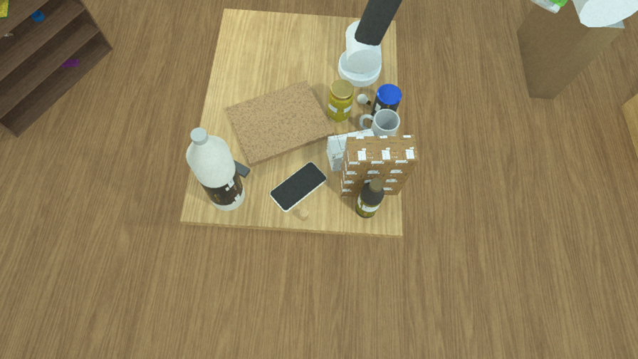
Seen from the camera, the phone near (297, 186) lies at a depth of 101.7 cm.
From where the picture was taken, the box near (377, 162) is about 83.8 cm away.
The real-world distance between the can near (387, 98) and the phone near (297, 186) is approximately 32.6 cm.
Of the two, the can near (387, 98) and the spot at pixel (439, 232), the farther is the spot at pixel (439, 232).
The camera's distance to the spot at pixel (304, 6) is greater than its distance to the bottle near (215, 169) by 137.6 cm.
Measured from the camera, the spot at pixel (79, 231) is 160.3 cm away.
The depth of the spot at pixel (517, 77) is 201.2 cm.
